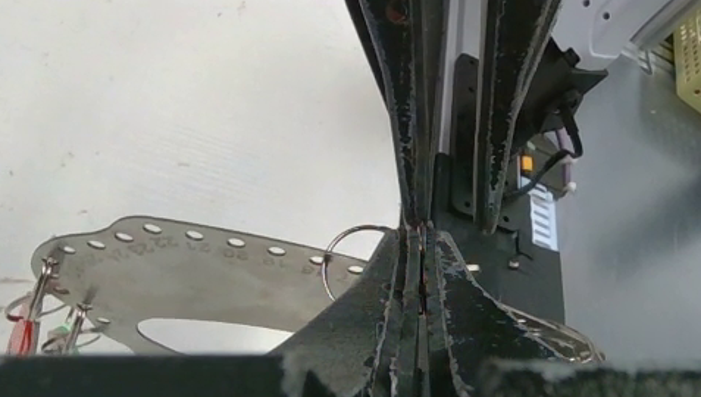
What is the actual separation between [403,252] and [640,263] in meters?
0.552

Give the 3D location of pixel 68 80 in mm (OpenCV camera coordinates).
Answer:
(-191, -81, 457)

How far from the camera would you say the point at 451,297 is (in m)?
0.098

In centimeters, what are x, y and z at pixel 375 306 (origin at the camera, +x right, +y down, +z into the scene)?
(0.4, 1.6, 9.6)

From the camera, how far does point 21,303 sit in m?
0.371

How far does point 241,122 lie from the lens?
1.631 ft

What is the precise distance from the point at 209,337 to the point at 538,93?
325mm

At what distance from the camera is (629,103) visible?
73.9cm

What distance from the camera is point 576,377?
32mm

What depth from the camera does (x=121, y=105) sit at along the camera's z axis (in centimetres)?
46.3

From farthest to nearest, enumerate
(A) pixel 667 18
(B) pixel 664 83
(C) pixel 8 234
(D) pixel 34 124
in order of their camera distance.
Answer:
(B) pixel 664 83 → (A) pixel 667 18 → (D) pixel 34 124 → (C) pixel 8 234

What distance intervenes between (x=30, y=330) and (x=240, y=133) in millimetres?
196

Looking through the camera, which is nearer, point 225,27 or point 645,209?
point 225,27

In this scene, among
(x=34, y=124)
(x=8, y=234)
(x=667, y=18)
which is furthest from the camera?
(x=667, y=18)

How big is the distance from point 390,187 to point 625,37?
0.738ft

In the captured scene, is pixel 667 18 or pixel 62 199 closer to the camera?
pixel 62 199

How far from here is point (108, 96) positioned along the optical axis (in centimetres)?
46.1

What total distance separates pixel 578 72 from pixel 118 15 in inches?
14.38

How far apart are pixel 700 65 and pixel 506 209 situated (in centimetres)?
41.8

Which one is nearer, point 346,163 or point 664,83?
point 346,163

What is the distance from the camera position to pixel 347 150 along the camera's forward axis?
0.525 metres

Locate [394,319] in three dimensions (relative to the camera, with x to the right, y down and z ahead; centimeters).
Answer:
(0.7, 1.7, 9.3)

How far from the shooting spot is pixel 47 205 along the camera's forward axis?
0.409m
